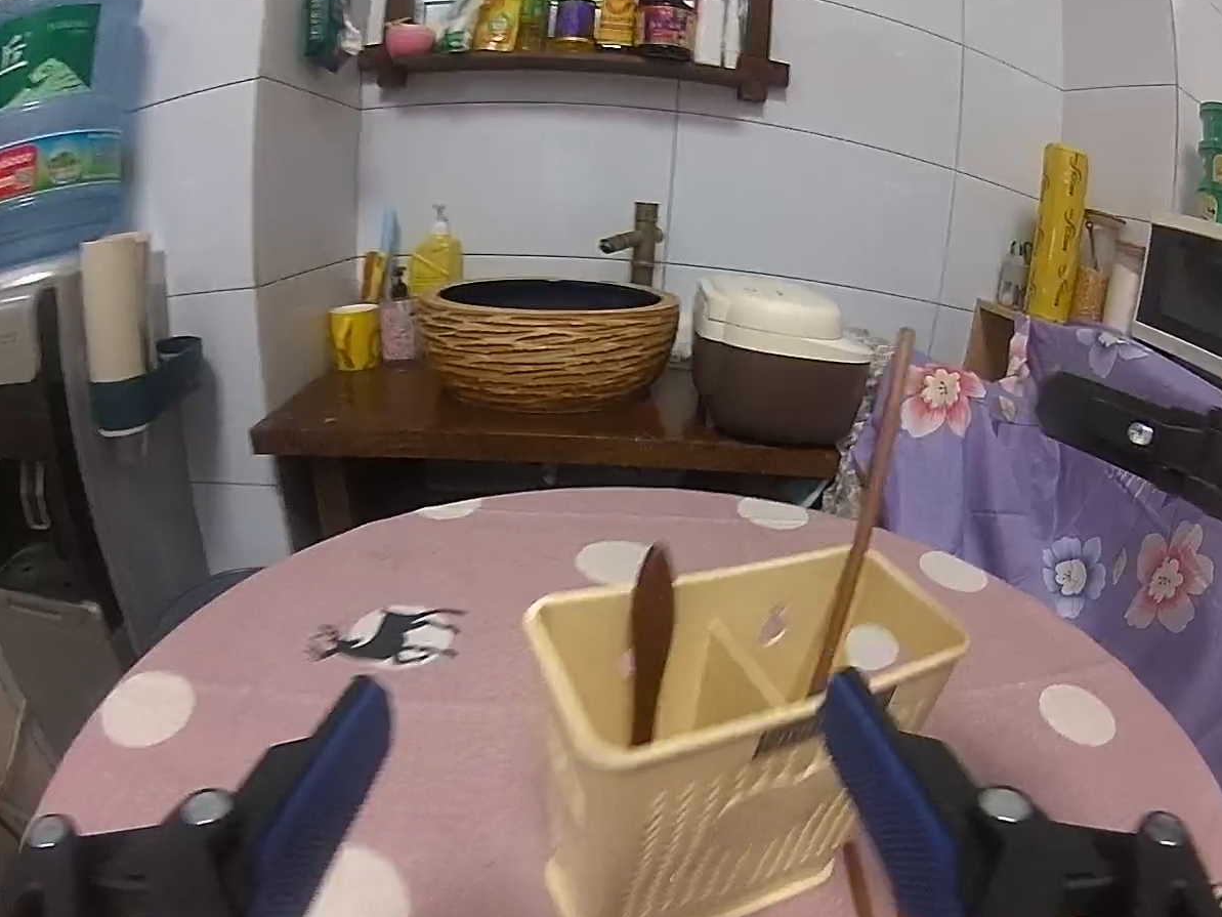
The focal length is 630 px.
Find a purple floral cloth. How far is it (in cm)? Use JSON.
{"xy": [1040, 507], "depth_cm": 81.3}
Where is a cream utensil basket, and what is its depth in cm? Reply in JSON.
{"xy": [704, 826], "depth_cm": 17.8}
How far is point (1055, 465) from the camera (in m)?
0.830
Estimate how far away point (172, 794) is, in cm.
25.8
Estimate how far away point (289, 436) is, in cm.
74.8
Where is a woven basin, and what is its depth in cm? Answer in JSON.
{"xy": [533, 345], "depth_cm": 74.8}
